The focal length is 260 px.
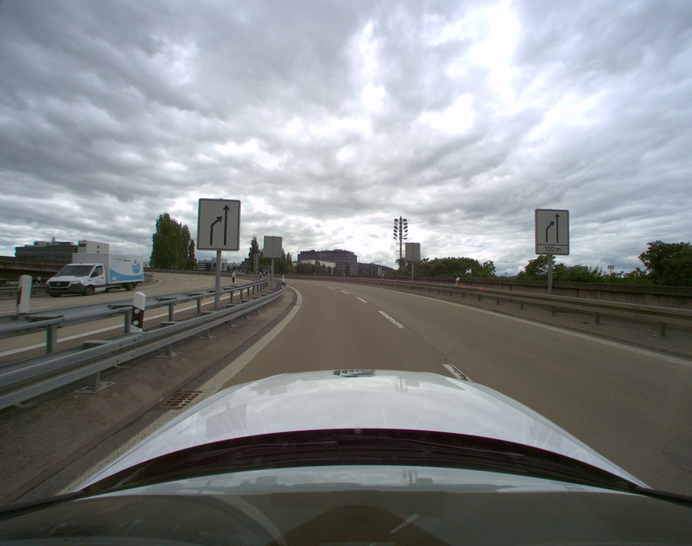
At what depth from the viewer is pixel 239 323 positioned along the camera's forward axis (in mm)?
7729

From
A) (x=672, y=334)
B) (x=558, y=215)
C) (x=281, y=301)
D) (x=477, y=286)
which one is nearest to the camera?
(x=672, y=334)

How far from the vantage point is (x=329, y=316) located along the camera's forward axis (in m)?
9.30

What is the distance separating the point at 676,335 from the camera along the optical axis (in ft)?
17.5

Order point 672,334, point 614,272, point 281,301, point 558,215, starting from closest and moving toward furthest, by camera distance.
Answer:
point 672,334
point 558,215
point 281,301
point 614,272

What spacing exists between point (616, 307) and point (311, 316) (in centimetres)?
832

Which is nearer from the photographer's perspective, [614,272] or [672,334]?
[672,334]

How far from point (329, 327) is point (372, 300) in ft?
22.1

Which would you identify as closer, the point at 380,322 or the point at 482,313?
the point at 380,322

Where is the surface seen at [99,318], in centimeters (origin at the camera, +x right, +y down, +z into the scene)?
(-491, 90, 506)

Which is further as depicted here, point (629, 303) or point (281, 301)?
point (281, 301)

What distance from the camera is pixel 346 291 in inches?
803

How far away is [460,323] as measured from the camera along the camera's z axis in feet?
24.0

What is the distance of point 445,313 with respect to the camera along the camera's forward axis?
9009mm

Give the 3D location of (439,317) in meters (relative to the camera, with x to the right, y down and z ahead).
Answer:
(2.83, 1.46, 8.29)

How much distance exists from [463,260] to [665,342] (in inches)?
1489

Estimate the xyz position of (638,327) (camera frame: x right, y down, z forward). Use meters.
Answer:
(6.75, 1.29, 6.08)

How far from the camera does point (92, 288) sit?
17.6 meters

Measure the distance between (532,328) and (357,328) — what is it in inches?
175

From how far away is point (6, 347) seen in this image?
463 cm

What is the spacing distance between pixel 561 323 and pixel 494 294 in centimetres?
364

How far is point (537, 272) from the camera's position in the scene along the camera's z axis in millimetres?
47338

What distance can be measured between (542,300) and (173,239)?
8148cm
